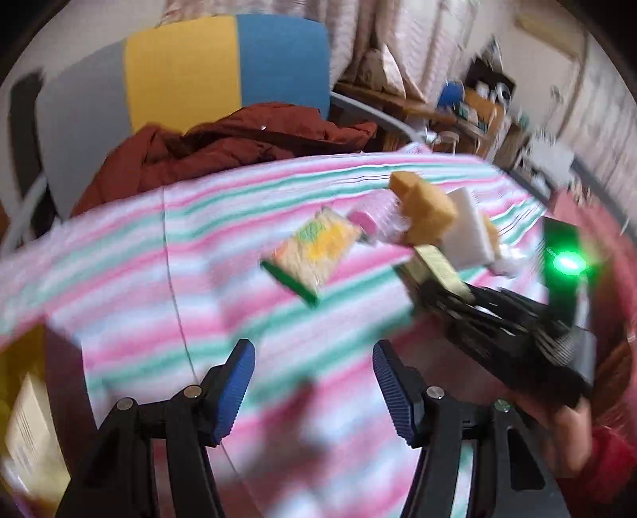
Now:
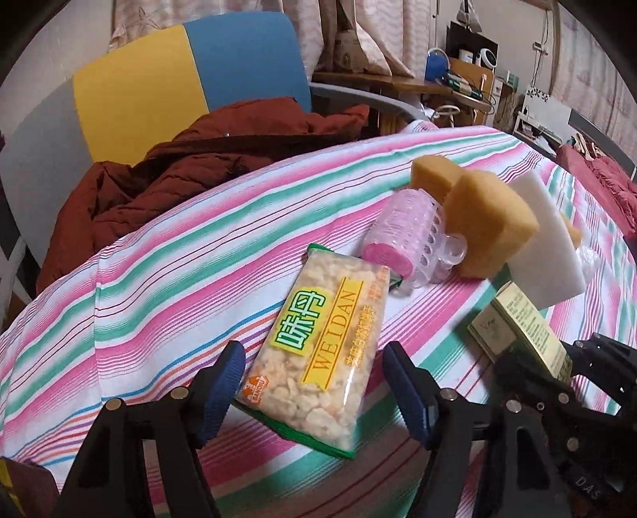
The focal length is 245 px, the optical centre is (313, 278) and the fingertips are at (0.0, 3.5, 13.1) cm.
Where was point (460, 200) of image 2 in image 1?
[411, 196]
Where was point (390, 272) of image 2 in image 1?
[362, 230]
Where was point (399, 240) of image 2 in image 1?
[371, 212]
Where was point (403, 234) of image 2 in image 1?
[373, 209]
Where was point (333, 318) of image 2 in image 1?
[327, 237]
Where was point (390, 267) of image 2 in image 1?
[363, 227]
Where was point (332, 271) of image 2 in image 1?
[331, 219]
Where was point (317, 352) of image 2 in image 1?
[314, 248]
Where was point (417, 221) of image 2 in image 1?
[383, 205]
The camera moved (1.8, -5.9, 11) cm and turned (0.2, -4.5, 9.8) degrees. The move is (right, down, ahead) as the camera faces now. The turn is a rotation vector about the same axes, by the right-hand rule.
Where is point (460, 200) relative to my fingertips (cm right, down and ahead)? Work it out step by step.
Match in image 1: (411, 196)
Lens distortion: too large to triangulate
Estimated depth ≈ 13.0 cm
Right of the camera ≈ 9.4 cm
Down from the camera ≈ -5.0 cm
Offset = (right, down, depth) - fingertips = (9.4, -5.0, 13.0) - (0.0, 3.5, 13.1) = (9.4, -8.5, -0.1) cm
If I closed now, would that point be between the fingertips? no
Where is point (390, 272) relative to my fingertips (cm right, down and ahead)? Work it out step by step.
Match in image 1: (362, 230)
Lens distortion: too large to triangulate
Estimated depth ≈ 13.0 cm
Right of the camera ≈ 4.3 cm
Down from the camera ≈ -0.3 cm
Offset = (right, down, depth) - fingertips = (4.3, -0.3, 13.0) - (0.0, 3.5, 13.1) = (4.3, -3.8, -0.1) cm
If I closed now, would that point be between the fingertips? no
